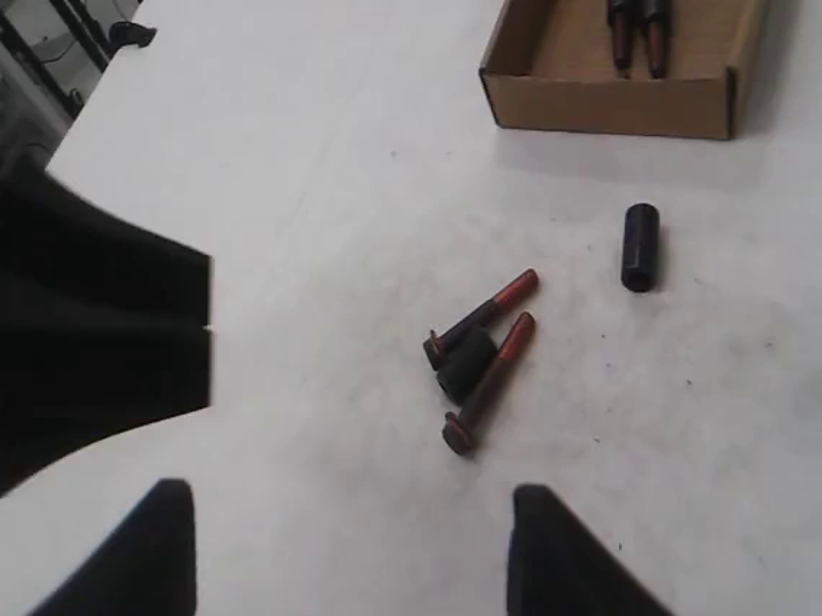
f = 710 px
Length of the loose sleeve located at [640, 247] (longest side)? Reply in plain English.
43 mm end to end.
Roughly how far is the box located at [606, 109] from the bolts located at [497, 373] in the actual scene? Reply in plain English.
roughly 155 mm
